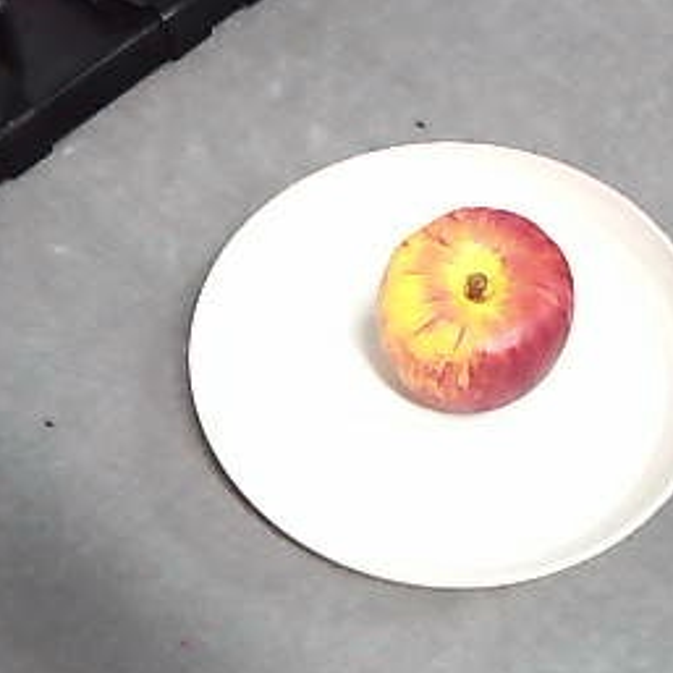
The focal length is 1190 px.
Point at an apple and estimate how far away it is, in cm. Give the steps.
Position in the image: (477, 286)
Endpoints: (475, 208), (475, 409)
Apparent size = 409 - 208 = 201 px
Actual size ~ 7.7 cm
Depth = focal length * actual size / apparent size = 1190 * 7.7 / 201 = 45.6 cm
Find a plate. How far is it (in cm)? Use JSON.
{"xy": [396, 488], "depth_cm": 45.2}
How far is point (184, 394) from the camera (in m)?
0.481
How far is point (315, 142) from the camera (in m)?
0.538
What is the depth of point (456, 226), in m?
0.451
